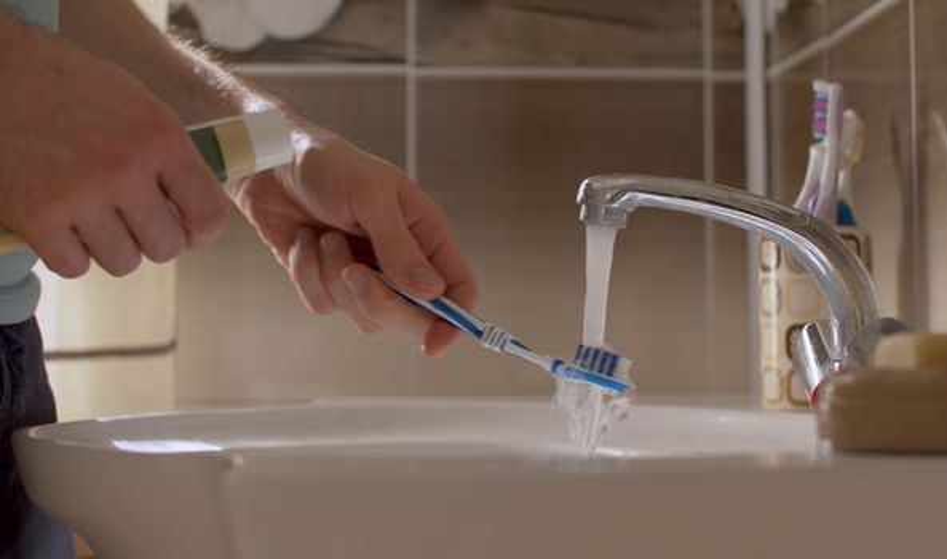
The camera sees the chrome faucet at pixel (x=780, y=229) at a depth of 0.936 m.
